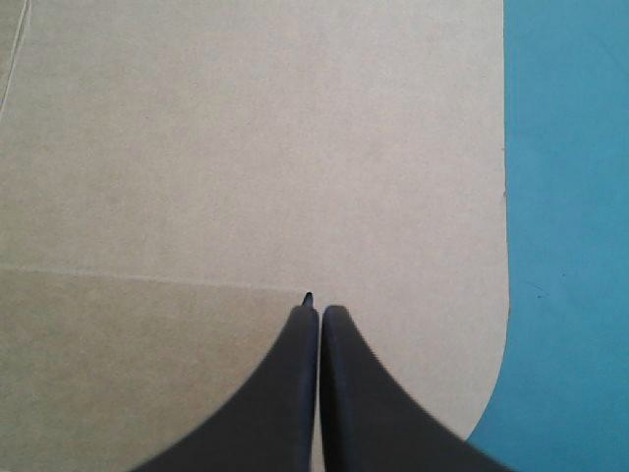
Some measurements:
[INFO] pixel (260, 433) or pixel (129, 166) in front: pixel (260, 433)
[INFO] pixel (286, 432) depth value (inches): 2.7
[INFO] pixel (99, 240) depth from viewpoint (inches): 10.0
